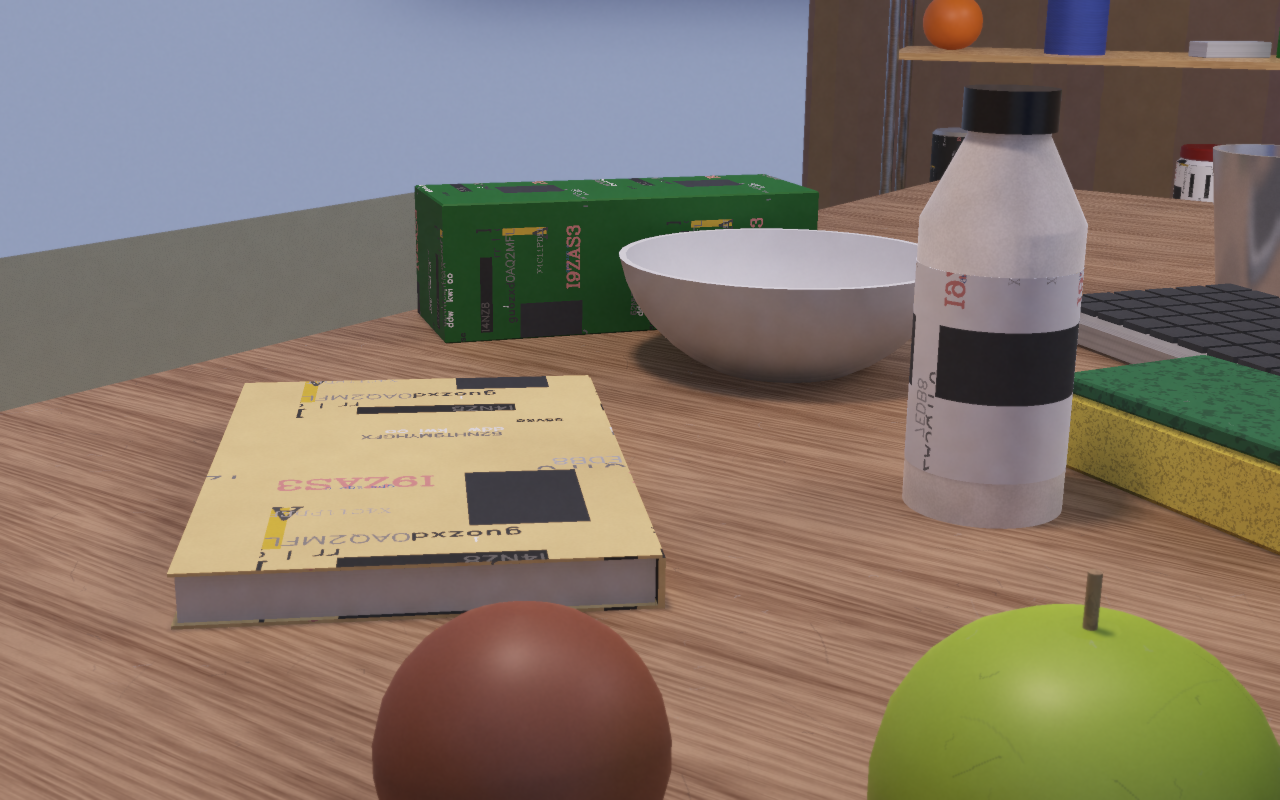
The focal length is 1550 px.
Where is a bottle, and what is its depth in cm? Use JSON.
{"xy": [996, 319], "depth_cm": 47.9}
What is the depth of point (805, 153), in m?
5.846
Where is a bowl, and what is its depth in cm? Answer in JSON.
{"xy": [776, 316], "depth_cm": 62.3}
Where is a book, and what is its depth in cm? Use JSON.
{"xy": [414, 505], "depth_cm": 46.4}
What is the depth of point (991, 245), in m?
0.474
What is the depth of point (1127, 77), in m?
4.458
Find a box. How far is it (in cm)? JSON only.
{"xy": [569, 247], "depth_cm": 73.5}
